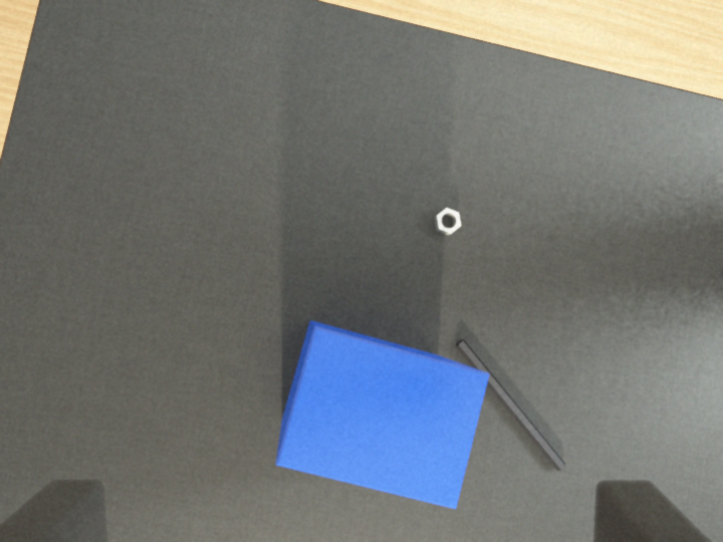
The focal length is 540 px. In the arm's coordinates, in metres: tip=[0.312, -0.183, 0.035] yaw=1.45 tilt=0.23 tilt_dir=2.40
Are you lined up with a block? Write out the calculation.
Block: pixel (381, 416)
Going straight down, the gripper lands at: (329, 440)
Offset right in the picture ≈ 0.015 m
Offset up in the picture ≈ 0.006 m
Picture right, in the arm's axes = (cos(yaw), sin(yaw)) = (cos(1.45), sin(1.45)) = (0.121, 0.993)
Picture up, in the arm's axes = (-sin(yaw), cos(yaw)) = (-0.993, 0.121)
Move = offset right × picture right + offset up × picture up = 0.015 × (0.121, 0.993) + 0.006 × (-0.993, 0.121) = (-0.004, 0.016) m
New position = tip + move = (0.312, -0.183) + (-0.004, 0.016) = (0.308, -0.167) m
Distance to move = √((-0.004)² + 0.016²) = 0.016 m
Lined up (within 0.02 m)? 0.016 < 0.02, so yes
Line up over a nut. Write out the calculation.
Nut: pixel (455, 221)
Going straight down, the gripper lands at: (329, 440)
Offset right in the picture ≈ 0.057 m
Offset up in the picture ≈ 0.075 m
Picture right, in the arm's axes = (cos(yaw), sin(yaw)) = (cos(1.45), sin(1.45)) = (0.121, 0.993)
Picture up, in the arm's axes = (-sin(yaw), cos(yaw)) = (-0.993, 0.121)
Move = offset right × picture right + offset up × picture up = 0.057 × (0.121, 0.993) + 0.075 × (-0.993, 0.121) = (-0.068, 0.066) m
New position = tip + move = (0.312, -0.183) + (-0.068, 0.066) = (0.244, -0.117) m
Distance to move = √((-0.068)² + 0.066²) = 0.095 m
Lined up before moving (within 0.02 m)? 0.095 ≥ 0.02, so no
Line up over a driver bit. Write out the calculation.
Driver bit: pixel (512, 407)
Going straight down, the gripper lands at: (329, 440)
Offset right in the picture ≈ 0.081 m
Offset up in the picture ≈ -0.003 m
Picture right, in the arm's axes = (cos(yaw), sin(yaw)) = (cos(1.45), sin(1.45)) = (0.121, 0.993)
Picture up, in the arm's axes = (-sin(yaw), cos(yaw)) = (-0.993, 0.121)
Move = offset right × picture right + offset up × picture up = 0.081 × (0.121, 0.993) + (-0.003) × (-0.993, 0.121) = (0.013, 0.080) m
New position = tip + move = (0.312, -0.183) + (0.013, 0.080) = (0.325, -0.103) m
Distance to move = √(0.013² + 0.080²) = 0.081 m
Lined up before moving (within 0.02 m)? 0.081 ≥ 0.02, so no
